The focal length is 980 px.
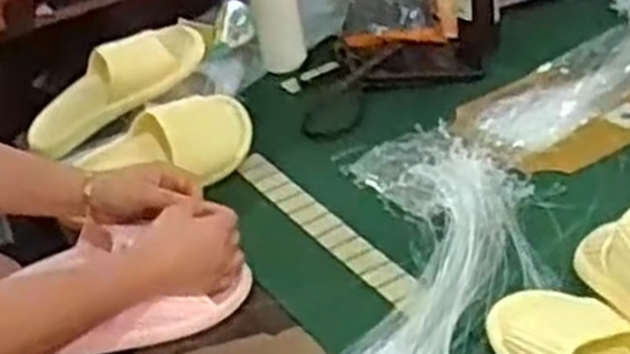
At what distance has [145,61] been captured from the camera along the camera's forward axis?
4.168ft

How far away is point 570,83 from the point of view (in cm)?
125.5

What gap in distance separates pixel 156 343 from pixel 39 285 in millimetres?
178

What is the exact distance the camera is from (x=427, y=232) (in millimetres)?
1025

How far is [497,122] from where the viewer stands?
119.0 centimetres

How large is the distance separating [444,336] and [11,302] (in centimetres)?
37.6

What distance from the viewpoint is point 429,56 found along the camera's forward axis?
1455mm

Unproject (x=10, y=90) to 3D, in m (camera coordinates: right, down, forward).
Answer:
(-0.445, -0.125, 1.447)

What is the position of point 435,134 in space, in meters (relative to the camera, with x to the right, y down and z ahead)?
(0.144, -0.050, 1.179)

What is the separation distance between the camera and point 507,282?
0.937 m

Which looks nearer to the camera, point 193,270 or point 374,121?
point 193,270

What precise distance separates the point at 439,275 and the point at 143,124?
1.446 feet

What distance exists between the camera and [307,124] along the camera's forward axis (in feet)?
4.365

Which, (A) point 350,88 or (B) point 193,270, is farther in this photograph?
(A) point 350,88

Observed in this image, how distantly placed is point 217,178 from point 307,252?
0.625ft

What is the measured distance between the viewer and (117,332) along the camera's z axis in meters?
0.925

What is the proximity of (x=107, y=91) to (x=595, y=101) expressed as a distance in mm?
608

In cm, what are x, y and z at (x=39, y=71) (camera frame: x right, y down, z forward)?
(-40.5, -15.5, 145.6)

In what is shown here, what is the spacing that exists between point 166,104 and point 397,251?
15.23 inches

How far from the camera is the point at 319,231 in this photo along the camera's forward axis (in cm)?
109.0
